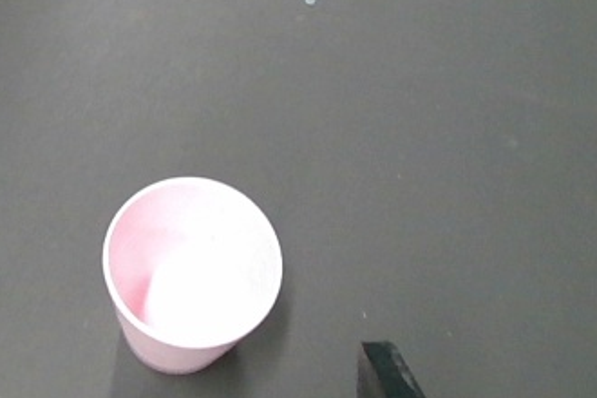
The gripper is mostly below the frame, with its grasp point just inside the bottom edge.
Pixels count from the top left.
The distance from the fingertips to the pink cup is 8.1 inches.
